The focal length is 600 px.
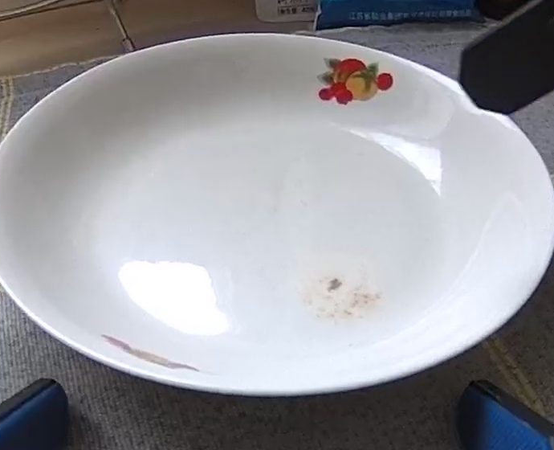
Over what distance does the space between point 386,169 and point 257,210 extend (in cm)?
5.2

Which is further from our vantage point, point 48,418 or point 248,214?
point 248,214

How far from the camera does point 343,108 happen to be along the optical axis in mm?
247

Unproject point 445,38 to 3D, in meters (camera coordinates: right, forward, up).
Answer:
(0.101, 0.339, 0.113)

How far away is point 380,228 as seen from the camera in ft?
0.666

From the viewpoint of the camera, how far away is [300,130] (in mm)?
245

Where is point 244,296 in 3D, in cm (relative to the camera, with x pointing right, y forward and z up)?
(-1.0, 17.9, -2.1)

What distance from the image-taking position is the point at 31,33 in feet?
1.149

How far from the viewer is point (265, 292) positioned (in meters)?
0.181

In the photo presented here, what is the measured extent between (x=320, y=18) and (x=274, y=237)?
192 millimetres

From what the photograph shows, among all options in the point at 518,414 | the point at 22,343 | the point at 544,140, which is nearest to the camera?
the point at 518,414

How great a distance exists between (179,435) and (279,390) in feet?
0.141

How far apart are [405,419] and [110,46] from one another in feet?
0.896

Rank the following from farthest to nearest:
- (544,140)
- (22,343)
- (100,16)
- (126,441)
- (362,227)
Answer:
(100,16) > (544,140) > (362,227) > (22,343) > (126,441)

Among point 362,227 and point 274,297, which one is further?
point 362,227

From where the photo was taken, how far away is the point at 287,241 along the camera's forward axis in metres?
0.200

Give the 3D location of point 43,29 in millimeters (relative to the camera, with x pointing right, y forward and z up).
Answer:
(-151, 354, 128)

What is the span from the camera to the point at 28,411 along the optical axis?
115 mm

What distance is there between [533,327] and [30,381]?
15.2cm

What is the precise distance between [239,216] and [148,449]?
9.3cm

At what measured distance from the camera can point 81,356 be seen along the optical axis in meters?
0.163

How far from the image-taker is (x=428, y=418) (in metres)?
0.149

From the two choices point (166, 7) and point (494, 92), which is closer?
point (494, 92)
